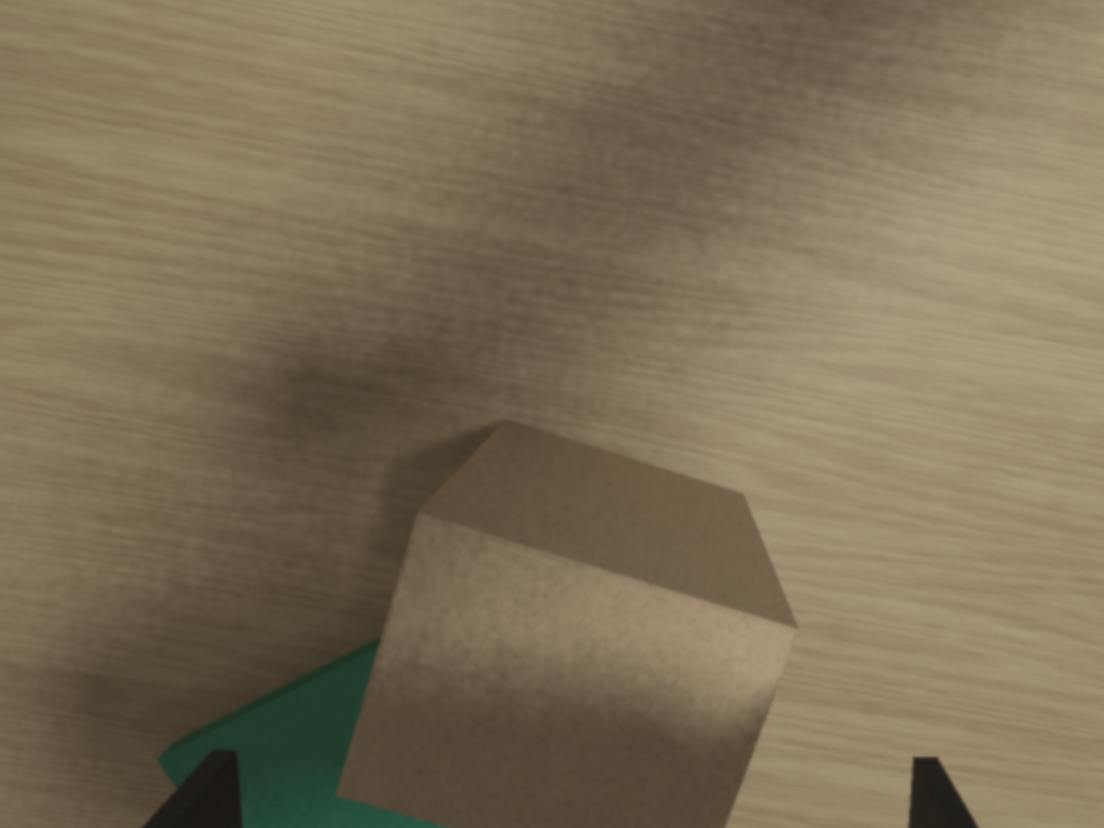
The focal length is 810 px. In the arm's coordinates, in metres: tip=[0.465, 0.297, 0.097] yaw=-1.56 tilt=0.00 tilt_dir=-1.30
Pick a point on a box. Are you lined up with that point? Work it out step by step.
Box: at (576, 660)
Where the gripper would land: (592, 670)
Error right in the image ≈ -0.003 m
Error up in the image ≈ 0.002 m
Image right, in the arm's axes = (cos(yaw), sin(yaw)) = (cos(-1.56), sin(-1.56)) = (0.011, -1.000)
Image up, in the arm's axes = (-sin(yaw), cos(yaw)) = (1.000, 0.011)
Move = error right · image right + error up · image up = -0.003 · (0.011, -1.000) + 0.002 · (1.000, 0.011) = (0.002, 0.003) m
Goal = tip + move = (0.465, 0.297) + (0.002, 0.003) = (0.467, 0.300) m
Distance to move = √(0.002² + 0.003²) = 0.004 m
Lined up (within 0.02 m)? 0.004 < 0.02, so yes
